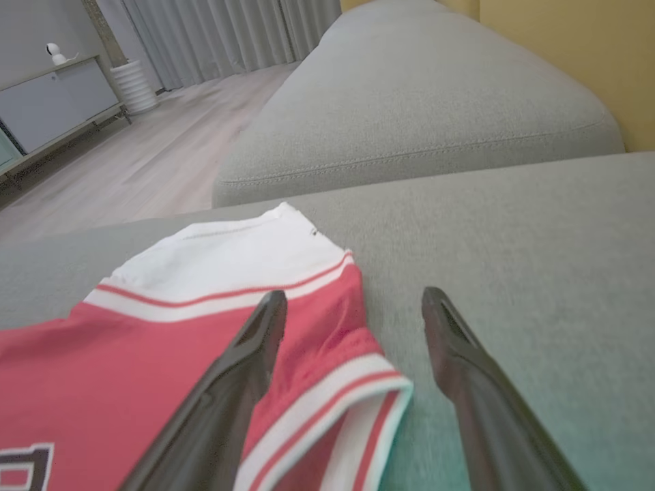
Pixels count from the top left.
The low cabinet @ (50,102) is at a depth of 213 cm.
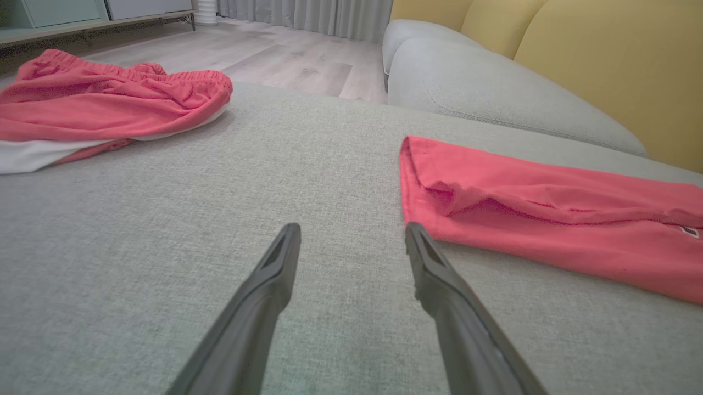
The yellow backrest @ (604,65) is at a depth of 80 cm.
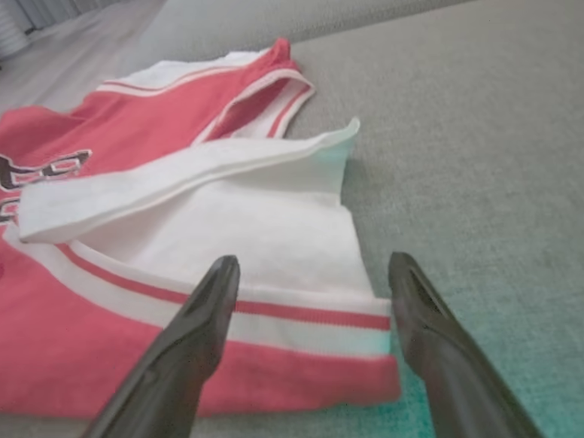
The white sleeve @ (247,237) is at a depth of 13 cm.
